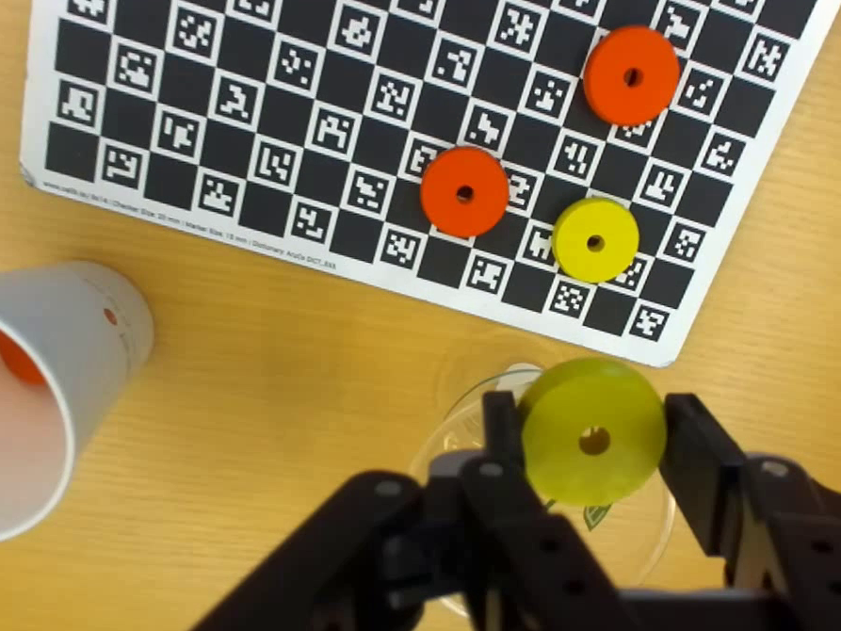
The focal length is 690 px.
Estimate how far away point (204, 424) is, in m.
0.34
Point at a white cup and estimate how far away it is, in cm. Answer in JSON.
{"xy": [84, 315], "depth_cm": 25.3}
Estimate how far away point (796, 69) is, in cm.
28.3
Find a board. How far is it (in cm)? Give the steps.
Position in the image: (238, 160)
Edges: (30, 183), (756, 183)
Apparent size = 756 - 30 = 726 px
Actual size: about 30.8 cm
Distance from the camera = focal length * actual size / apparent size = 690 * 30.8 / 726 = 29.3 cm
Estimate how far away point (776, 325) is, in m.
0.34
